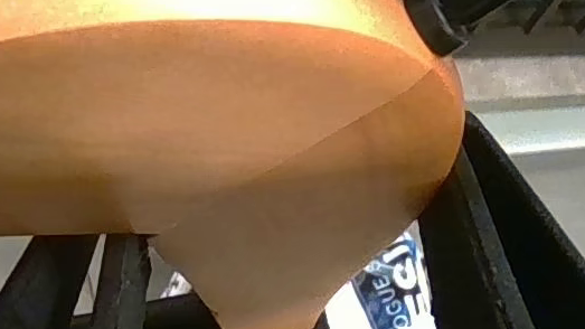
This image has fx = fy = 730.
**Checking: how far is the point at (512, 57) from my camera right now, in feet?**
4.4 ft.

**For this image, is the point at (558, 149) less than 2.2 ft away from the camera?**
No.

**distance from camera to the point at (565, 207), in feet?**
5.2 ft.

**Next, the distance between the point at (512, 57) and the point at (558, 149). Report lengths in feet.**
1.0 ft.

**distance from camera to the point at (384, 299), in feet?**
2.8 ft.

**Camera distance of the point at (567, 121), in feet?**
4.8 ft.

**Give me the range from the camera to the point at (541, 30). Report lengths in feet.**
4.4 ft.

